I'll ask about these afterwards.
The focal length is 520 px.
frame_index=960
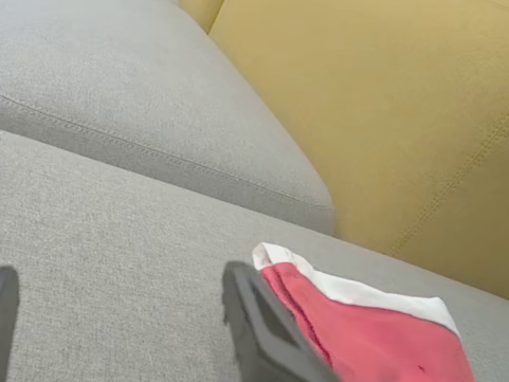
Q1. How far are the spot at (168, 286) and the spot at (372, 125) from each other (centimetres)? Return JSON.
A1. {"result_cm": 61.4}

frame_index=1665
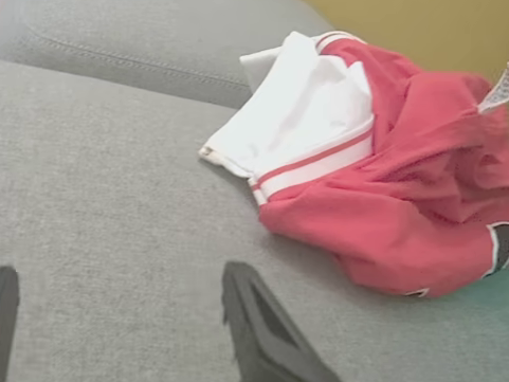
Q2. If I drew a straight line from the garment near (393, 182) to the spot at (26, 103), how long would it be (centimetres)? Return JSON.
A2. {"result_cm": 22.6}

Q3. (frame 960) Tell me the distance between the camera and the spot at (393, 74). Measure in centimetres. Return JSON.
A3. {"result_cm": 87.2}

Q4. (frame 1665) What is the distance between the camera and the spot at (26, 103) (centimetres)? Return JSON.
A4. {"result_cm": 32.3}

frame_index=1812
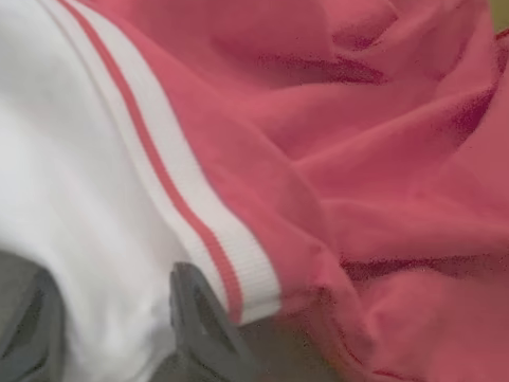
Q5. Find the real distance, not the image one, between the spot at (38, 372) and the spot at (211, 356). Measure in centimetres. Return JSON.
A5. {"result_cm": 2.7}

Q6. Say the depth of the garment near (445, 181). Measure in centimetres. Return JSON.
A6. {"result_cm": 20.7}

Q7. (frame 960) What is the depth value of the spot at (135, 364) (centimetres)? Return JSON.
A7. {"result_cm": 24.5}

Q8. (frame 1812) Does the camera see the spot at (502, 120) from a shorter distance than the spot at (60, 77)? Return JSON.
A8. {"result": false}

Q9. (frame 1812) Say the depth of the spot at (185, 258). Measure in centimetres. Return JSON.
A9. {"result_cm": 10.8}

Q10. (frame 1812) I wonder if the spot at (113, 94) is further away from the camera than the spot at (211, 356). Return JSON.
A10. {"result": true}

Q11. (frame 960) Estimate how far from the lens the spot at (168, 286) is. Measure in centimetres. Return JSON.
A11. {"result_cm": 31.3}

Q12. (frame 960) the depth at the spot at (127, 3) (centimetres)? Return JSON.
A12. {"result_cm": 114.9}

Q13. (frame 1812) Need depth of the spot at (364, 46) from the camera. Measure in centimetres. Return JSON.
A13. {"result_cm": 23.5}

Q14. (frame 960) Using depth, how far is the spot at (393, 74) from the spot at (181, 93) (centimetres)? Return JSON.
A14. {"result_cm": 33.1}

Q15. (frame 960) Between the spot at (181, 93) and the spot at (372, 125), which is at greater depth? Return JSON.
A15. {"result": "spot at (372, 125)"}

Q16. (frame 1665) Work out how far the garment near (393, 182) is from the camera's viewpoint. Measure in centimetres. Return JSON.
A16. {"result_cm": 29.5}

